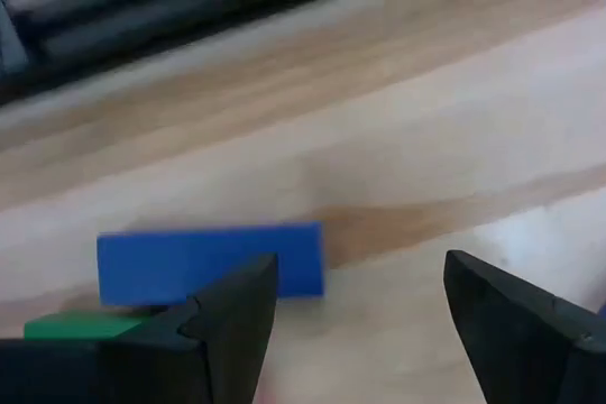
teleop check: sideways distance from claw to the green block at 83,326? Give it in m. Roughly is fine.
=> Left 0.10m
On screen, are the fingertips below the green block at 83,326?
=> No
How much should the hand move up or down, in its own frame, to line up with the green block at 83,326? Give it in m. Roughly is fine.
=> Down 0.03m
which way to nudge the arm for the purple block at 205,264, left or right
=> Left
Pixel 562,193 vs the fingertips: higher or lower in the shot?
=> Higher
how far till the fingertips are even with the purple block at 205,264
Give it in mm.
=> 16mm
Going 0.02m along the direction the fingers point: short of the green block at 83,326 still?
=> No
